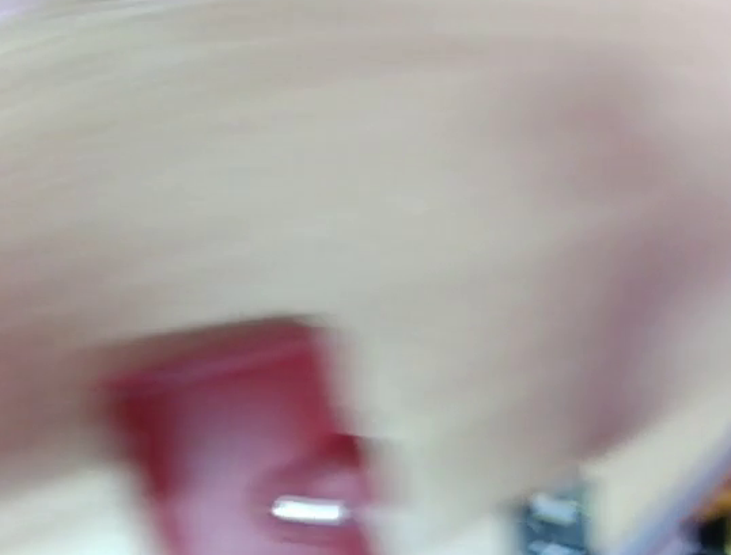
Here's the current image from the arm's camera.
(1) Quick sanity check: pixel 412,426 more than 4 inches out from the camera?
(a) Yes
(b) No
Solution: a
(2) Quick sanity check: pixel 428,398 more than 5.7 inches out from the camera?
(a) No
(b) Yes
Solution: b
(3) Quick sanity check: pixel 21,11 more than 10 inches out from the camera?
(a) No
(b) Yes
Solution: a
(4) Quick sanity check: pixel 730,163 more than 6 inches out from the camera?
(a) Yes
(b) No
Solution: a
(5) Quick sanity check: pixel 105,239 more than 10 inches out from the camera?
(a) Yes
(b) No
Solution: b
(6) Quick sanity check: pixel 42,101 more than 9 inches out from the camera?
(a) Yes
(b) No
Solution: b
